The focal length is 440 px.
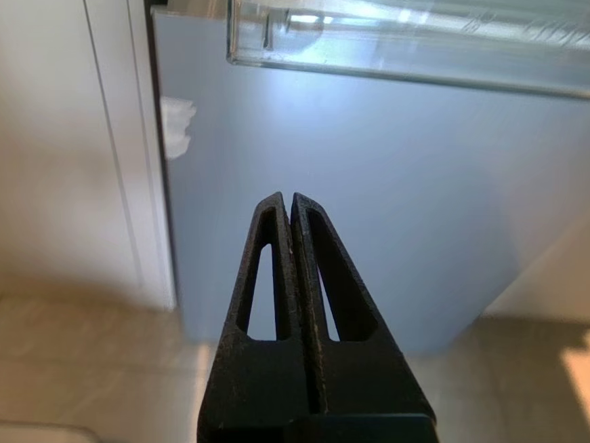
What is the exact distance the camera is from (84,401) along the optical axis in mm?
915

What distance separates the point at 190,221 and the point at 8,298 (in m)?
0.66

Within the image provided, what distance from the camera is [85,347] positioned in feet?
3.24

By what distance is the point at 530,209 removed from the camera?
696mm

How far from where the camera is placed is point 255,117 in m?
0.54

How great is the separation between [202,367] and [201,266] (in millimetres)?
342

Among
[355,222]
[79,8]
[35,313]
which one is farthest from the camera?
[35,313]

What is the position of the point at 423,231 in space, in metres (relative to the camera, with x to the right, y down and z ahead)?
(0.200, 0.015, 0.724)

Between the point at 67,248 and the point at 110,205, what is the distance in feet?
0.62

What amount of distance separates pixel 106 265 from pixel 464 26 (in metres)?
0.79

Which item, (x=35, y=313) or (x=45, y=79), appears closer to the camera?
(x=45, y=79)

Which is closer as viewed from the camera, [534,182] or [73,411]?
[534,182]

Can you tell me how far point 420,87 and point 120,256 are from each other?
670 mm

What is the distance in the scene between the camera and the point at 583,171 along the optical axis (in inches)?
25.14

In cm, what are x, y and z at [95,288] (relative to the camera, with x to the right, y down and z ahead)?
(-46.7, 15.6, 99.8)

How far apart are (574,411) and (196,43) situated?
1160 mm

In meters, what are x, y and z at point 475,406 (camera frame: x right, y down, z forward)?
(0.409, 0.423, 1.059)

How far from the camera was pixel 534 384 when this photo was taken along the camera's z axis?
1.11 meters

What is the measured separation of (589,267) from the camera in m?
0.97

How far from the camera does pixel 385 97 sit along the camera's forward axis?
52.6 cm

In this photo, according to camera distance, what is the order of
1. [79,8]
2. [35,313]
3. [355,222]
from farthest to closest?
1. [35,313]
2. [355,222]
3. [79,8]

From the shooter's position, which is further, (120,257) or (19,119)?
(120,257)

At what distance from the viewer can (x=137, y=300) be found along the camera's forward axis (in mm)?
1037
